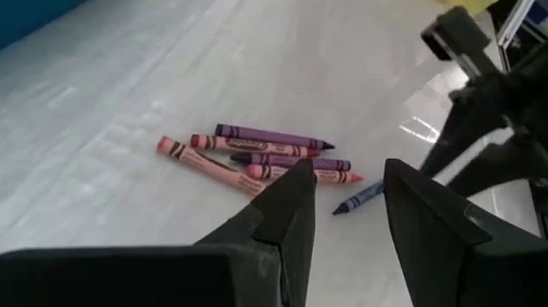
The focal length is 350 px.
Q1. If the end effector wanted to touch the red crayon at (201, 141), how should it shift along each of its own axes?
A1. The fingertips will meet the red crayon at (201, 141) after a gripper-frame move of 8.1 cm to the left, 3.2 cm down and 10.1 cm forward.

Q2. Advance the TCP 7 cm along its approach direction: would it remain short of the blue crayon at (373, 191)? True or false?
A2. True

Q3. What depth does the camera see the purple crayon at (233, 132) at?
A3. Roughly 22.8 cm.

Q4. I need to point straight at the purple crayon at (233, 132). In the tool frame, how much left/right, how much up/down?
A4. The sideways and vertical offset from the gripper's axis to the purple crayon at (233, 132) is 6.5 cm to the left and 3.2 cm down.

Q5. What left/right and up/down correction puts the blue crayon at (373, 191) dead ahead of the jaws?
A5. 3.2 cm to the right and 9.0 cm down should do it.

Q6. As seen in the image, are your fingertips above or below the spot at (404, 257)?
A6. The fingertips appear above the spot at (404, 257) in the image.

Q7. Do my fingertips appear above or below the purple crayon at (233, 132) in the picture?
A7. The fingertips appear below the purple crayon at (233, 132) in the picture.

